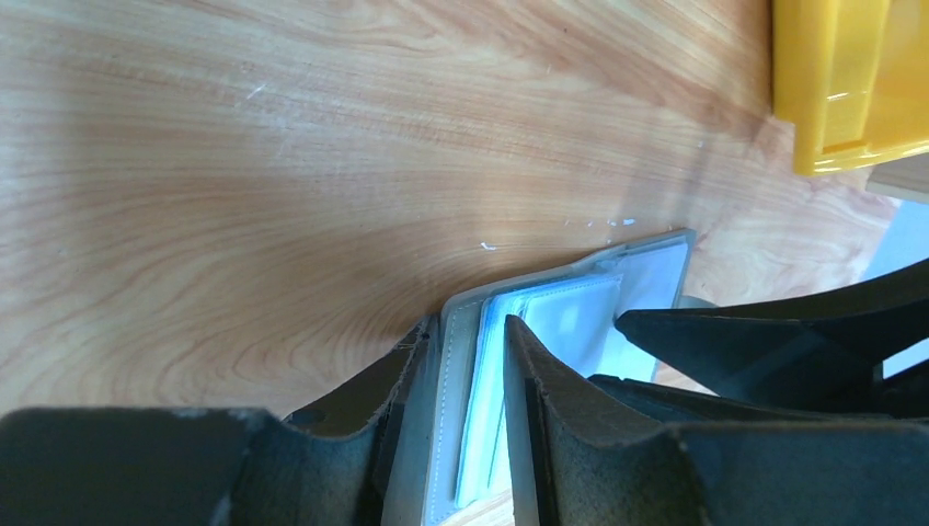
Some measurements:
Looking at the gripper, is the yellow bin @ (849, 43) off to its left or its right?
The lateral correction needed for the yellow bin is to the right.

Estimate how much forward motion is left before the fingertips come level with the yellow bin.
The gripper's remaining advance to be level with the yellow bin is 103 millimetres.

